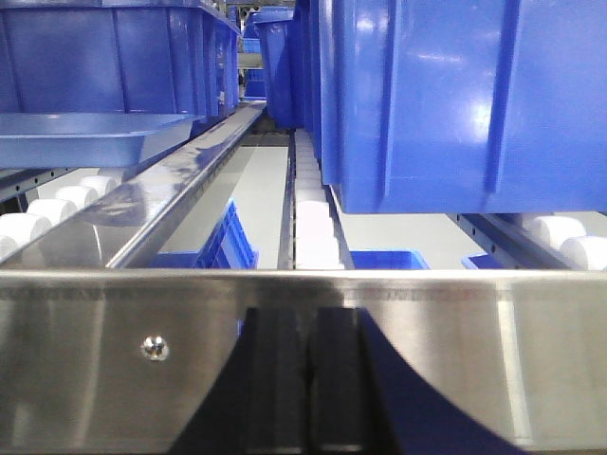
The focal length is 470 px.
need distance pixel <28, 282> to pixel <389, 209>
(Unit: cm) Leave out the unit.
20.0
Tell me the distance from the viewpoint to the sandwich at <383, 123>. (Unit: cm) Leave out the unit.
Not visible
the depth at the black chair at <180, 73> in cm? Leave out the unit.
Not visible
